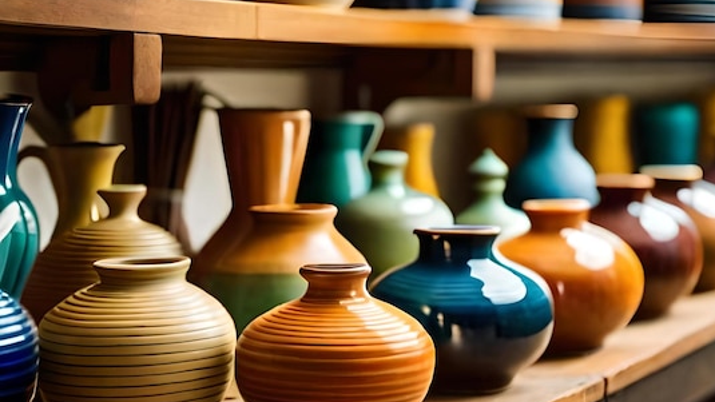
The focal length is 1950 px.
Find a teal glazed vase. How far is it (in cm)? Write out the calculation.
Pixel: (472, 307)
Opposite edges: (416, 229), (520, 370)
Size in the image = √((520 - 416)² + (370 - 229)²) = 175 px
Real size ≈ 18.2 cm
Depth = focal length × real size / size in the image = 1950 × 18.2 / 175 = 202.8 cm
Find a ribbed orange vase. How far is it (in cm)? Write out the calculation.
Pixel: (334, 365)
Opposite edges: (241, 394), (431, 338)
Size in the image = √((431 - 241)² + (394 - 338)²) = 198 px
Real size ≈ 18.1 cm
Depth = focal length × real size / size in the image = 1950 × 18.1 / 198 = 178.3 cm
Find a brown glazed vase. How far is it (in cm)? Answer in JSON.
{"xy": [135, 361], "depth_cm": 172.4}
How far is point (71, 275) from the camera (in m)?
1.901
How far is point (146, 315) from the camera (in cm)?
174.4
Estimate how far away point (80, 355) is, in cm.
172.6
